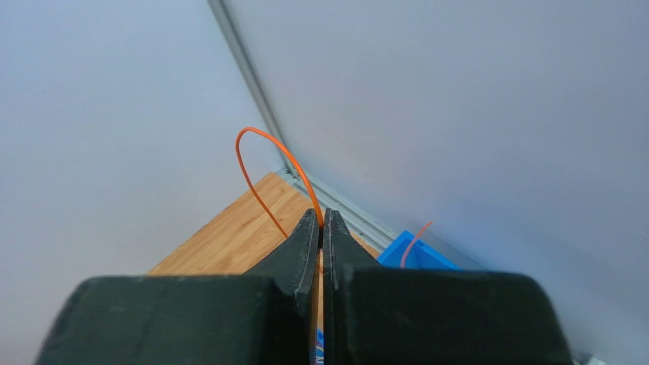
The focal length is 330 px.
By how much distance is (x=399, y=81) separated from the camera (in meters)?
0.404

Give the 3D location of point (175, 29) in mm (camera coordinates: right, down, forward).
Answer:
(-260, -272, 581)

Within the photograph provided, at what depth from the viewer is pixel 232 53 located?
0.676 meters

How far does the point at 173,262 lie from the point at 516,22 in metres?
0.799

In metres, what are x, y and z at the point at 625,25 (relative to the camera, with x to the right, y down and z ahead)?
(0.200, -0.102, 0.213)

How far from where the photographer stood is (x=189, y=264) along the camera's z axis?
769mm

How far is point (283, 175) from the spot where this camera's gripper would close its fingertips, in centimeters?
77.1

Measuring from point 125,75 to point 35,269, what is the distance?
1.334 feet

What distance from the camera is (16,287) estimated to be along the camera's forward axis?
1.986 feet

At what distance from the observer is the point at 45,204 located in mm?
572

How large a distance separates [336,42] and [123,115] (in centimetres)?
41.2

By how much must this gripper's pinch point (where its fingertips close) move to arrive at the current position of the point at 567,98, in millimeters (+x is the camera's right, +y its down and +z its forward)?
(206, -86, 119)

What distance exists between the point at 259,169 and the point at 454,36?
2.120 feet

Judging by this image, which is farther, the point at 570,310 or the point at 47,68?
the point at 47,68

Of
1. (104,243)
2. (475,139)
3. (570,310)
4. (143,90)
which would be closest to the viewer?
(475,139)

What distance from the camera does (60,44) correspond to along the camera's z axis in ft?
1.595

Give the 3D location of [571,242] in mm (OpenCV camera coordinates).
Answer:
(286, 70, 369)

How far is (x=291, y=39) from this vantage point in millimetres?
522

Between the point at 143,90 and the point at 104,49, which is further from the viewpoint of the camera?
the point at 143,90

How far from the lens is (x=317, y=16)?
1.440 ft

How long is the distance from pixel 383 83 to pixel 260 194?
52.0 cm

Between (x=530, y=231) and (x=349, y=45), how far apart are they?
0.332m

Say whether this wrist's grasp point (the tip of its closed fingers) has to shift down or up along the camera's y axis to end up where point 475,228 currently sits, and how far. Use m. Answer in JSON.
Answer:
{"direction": "down", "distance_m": 0.054}

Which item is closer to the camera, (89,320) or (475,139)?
(89,320)

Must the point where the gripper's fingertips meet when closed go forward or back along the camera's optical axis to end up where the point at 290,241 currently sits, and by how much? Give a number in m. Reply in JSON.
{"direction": "back", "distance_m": 0.044}

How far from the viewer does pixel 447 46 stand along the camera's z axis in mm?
321

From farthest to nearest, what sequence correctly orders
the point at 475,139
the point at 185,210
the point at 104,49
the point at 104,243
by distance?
the point at 185,210, the point at 104,243, the point at 104,49, the point at 475,139
